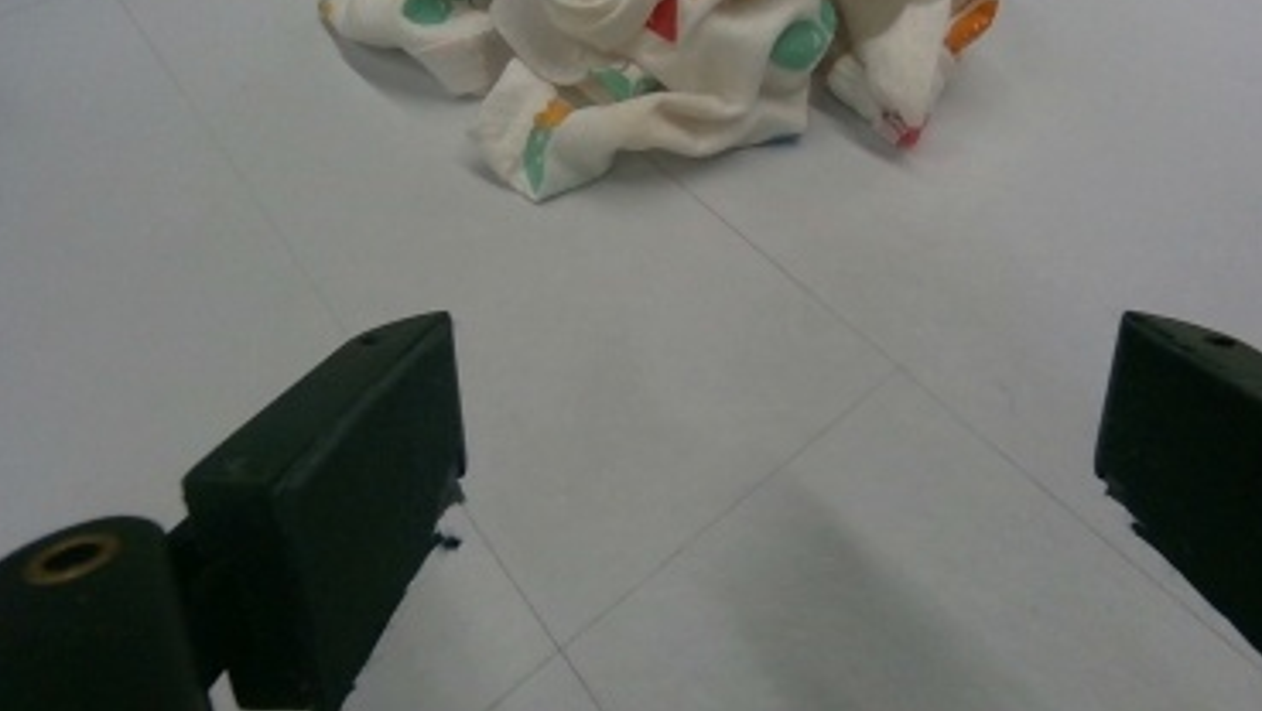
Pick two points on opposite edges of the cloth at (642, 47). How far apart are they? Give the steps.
Real size: about 17.5 cm
Endpoints: (388, 47), (966, 47)
Apparent size = 966 - 388 = 578 px
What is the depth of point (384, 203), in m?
0.20
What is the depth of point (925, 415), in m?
0.17
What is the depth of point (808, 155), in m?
0.22
